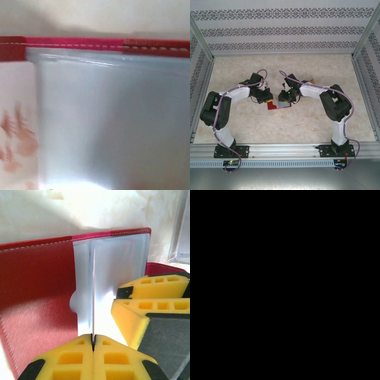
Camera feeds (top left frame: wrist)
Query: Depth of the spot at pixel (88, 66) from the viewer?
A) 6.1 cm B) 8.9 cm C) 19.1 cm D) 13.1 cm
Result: B
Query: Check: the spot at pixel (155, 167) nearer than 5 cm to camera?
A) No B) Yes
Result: A
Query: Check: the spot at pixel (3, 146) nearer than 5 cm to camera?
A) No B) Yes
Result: A
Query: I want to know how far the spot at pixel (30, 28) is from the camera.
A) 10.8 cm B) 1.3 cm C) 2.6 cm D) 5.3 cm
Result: A
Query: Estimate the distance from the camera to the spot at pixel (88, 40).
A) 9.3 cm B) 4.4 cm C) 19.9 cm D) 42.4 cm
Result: A
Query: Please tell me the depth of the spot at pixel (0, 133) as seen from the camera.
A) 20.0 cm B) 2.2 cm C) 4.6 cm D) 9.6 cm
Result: D
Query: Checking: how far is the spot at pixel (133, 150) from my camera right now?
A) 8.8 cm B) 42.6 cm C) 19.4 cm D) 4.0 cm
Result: A
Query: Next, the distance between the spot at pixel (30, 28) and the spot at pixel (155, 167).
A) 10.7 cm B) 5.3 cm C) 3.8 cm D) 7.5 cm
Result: D
